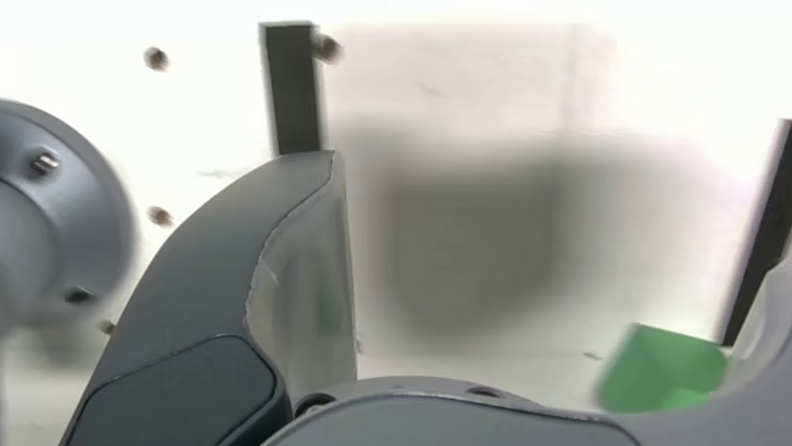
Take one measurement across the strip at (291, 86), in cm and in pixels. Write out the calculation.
Physical size ≈ 2.0 cm
Endpoints: (267, 89), (318, 83)
Size in the image = √((318 − 267)² + (89 − 83)²) = 51 px
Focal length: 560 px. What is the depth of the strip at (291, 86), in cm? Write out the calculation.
Distance = focal length × physical size ÷ size in the image = 560 × 2.0 ÷ 51 = 22.0 cm
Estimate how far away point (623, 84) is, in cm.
20.2
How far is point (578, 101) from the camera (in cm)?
20.6
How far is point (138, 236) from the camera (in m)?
0.24
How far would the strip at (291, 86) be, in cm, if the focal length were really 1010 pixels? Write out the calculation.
Distance = focal length × physical size ÷ size in the image = 1010 × 2.0 ÷ 51 = 39.6 cm
